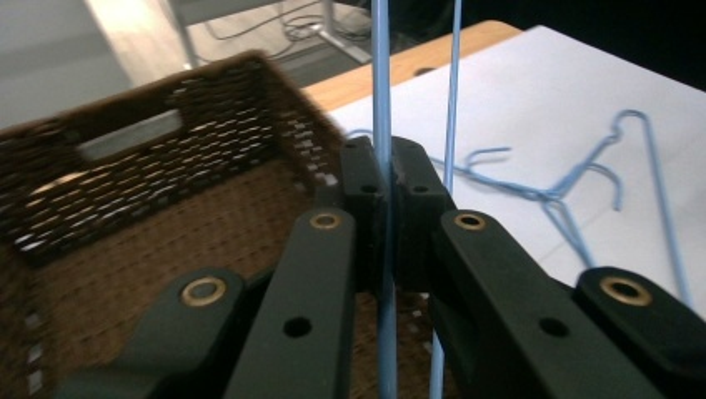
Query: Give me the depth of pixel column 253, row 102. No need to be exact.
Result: Approx. 0.36 metres.
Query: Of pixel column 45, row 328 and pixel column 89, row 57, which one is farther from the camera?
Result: Pixel column 89, row 57.
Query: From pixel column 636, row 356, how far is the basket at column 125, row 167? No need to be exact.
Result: Approx. 0.38 metres.
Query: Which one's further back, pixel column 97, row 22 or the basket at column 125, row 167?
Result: Pixel column 97, row 22.
